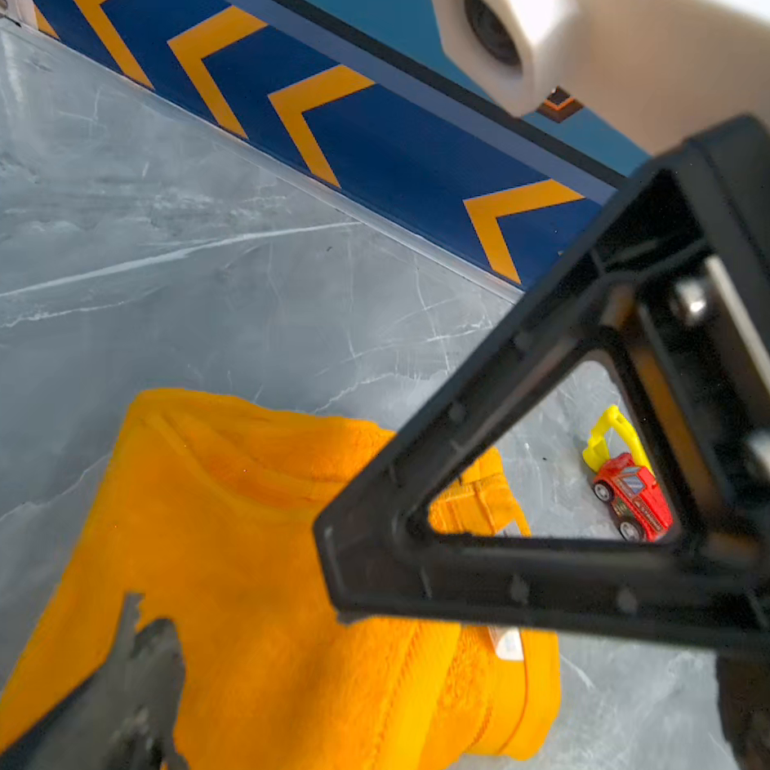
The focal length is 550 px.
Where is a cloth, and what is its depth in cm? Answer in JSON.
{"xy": [322, 714], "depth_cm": 14.7}
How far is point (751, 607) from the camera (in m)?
0.07
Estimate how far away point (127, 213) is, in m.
0.30
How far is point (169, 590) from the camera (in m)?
0.16
